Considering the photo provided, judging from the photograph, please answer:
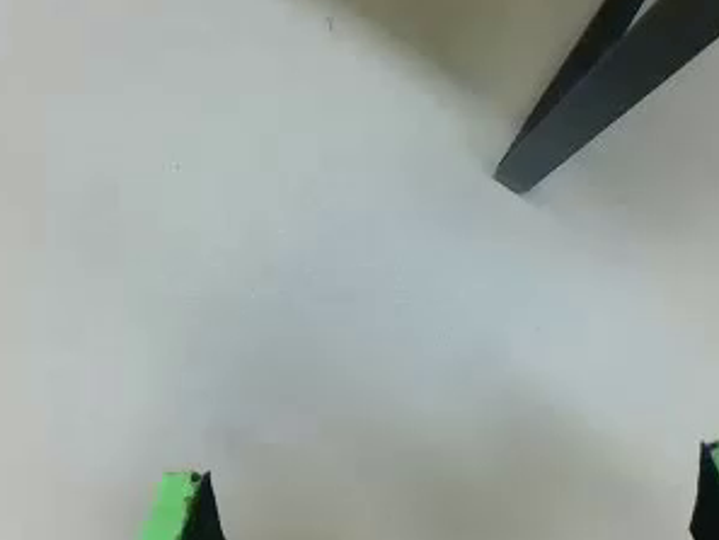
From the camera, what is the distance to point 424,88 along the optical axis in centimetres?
25.1

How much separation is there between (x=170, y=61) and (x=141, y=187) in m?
0.038

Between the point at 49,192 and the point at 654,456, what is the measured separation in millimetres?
191

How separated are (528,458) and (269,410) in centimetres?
7.4

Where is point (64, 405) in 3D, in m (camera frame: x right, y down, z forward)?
(-0.083, 0.039, 0.237)

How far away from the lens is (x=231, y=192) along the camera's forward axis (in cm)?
24.5

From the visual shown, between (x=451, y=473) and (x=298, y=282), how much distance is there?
68mm

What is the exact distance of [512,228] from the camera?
0.814ft

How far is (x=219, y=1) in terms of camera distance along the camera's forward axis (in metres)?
0.250

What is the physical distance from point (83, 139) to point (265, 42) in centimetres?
6.0

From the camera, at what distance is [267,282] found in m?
0.243

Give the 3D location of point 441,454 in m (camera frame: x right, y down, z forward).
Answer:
(0.023, 0.051, 0.241)

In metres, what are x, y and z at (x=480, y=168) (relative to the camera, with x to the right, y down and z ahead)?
(0.035, -0.029, 0.249)

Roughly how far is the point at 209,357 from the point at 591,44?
0.144m

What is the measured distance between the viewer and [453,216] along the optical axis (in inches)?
9.74

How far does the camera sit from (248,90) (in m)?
0.248

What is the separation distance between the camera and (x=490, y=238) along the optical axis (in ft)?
0.811

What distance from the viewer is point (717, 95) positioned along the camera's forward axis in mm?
255
